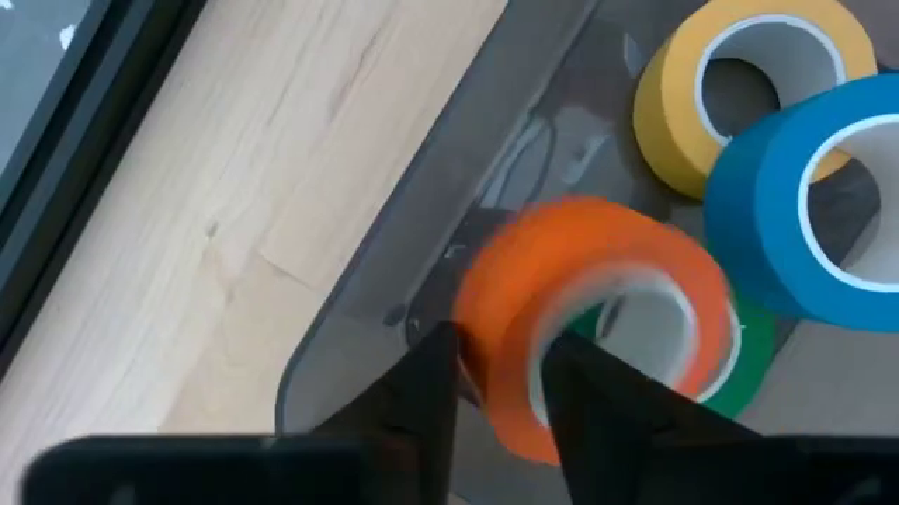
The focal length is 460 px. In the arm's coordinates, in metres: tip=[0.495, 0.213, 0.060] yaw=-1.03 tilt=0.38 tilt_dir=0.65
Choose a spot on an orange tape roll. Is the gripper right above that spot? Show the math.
Orange tape roll: pixel (590, 281)
Where the gripper would land: (495, 336)
Gap right in the image ≈ 0.019 m
Gap up in the image ≈ 0.014 m
Image right, in the arm's axes = (cos(yaw), sin(yaw)) = (cos(-1.03), sin(-1.03)) = (0.515, -0.857)
Image up, in the arm's axes = (-sin(yaw), cos(yaw)) = (0.857, 0.515)
Move = gap right × image right + gap up × image up = 0.019 × (0.515, -0.857) + 0.014 × (0.857, 0.515) = (0.022, -0.009) m
Target = tip + move = (0.495, 0.213) + (0.022, -0.009) = (0.517, 0.204) m
Distance to move = √(0.022² + (-0.009)²) = 0.024 m
Lined up (within 0.02 m)? 0.024 ≥ 0.02, so no
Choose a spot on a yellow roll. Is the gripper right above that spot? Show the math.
Yellow roll: pixel (717, 84)
Where the gripper would land: (495, 336)
Gap right in the image ≈ 0.077 m
Gap up in the image ≈ 0.078 m
Image right, in the arm's axes = (cos(yaw), sin(yaw)) = (cos(-1.03), sin(-1.03)) = (0.515, -0.857)
Image up, in the arm's axes = (-sin(yaw), cos(yaw)) = (0.857, 0.515)
Move = gap right × image right + gap up × image up = 0.077 × (0.515, -0.857) + 0.078 × (0.857, 0.515) = (0.107, -0.026) m
Target = tip + move = (0.495, 0.213) + (0.107, -0.026) = (0.602, 0.187) m
Distance to move = √(0.107² + (-0.026)²) = 0.110 m
Lined up (within 0.02 m)? 0.110 ≥ 0.02, so no
